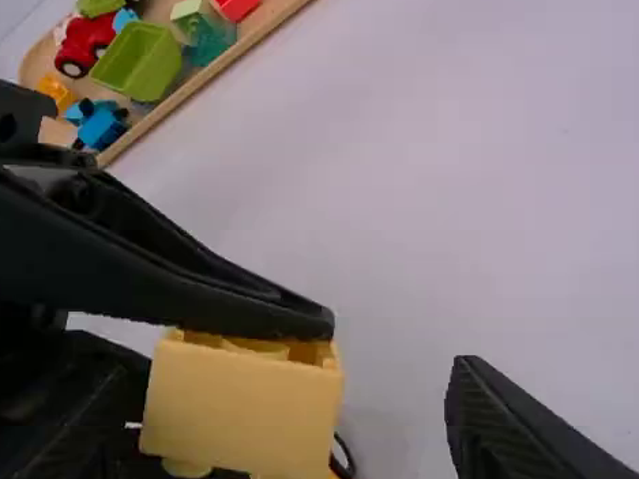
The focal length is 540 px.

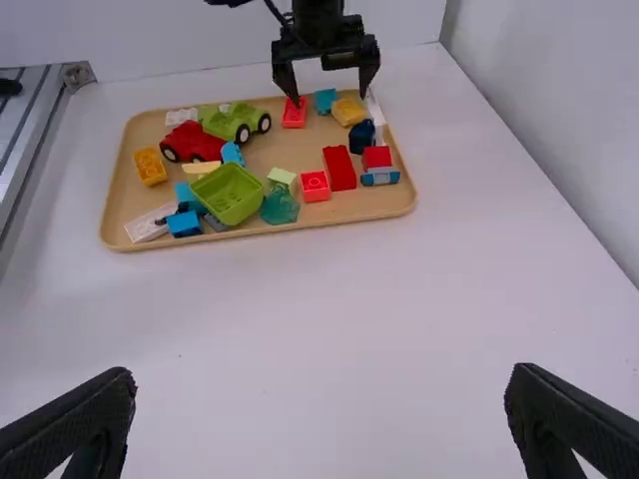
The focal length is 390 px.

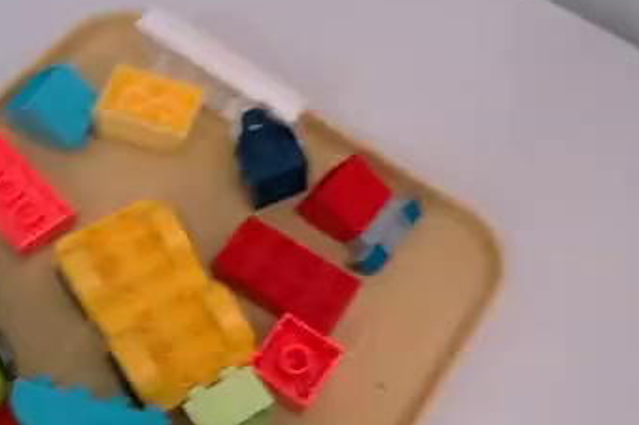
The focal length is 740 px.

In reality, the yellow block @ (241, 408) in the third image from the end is two centimetres wide.
